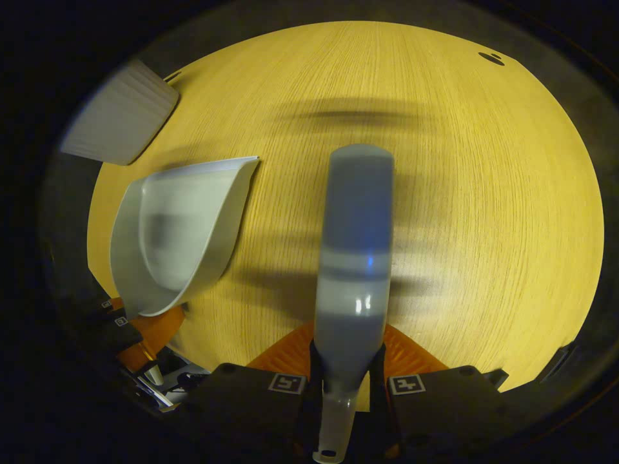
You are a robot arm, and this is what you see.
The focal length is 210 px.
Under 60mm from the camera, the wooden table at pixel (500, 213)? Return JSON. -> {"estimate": false}
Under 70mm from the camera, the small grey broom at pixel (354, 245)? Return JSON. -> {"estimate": false}
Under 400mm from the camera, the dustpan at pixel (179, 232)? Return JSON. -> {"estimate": true}
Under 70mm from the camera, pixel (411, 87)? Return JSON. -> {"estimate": false}
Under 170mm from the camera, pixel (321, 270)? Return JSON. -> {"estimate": true}
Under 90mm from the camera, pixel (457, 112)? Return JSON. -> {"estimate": false}
